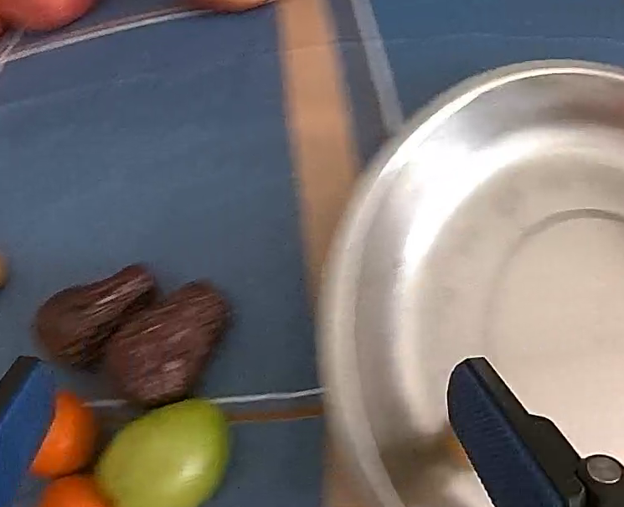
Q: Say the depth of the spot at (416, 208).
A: It's 8.1 in away.
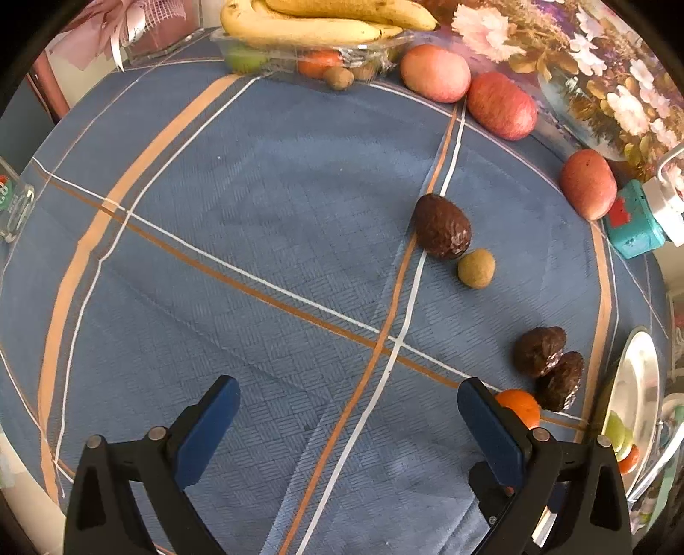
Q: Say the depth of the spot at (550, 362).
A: It's 4.8 in away.
